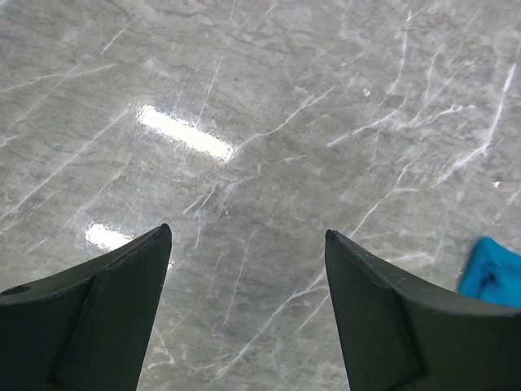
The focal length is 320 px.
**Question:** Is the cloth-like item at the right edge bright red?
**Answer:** No, the cloth-like item at the right edge is blue.

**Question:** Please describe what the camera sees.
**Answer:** The camera looks at a glossy, veined surface with bright light reflected in it. Two dark gripper fingers reach in from the bottom corners, and part of a soft-looking item shows at the right edge. Most of the surface between them is bare.

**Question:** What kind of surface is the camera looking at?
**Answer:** It is a shiny grey surface with pale, marble-like veins.

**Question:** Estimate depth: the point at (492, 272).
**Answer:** From the lens, the point at (492, 272) is about 13.3 inches away.

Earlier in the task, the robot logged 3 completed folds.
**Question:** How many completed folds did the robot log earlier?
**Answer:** The robot logged 3 completed folds earlier.

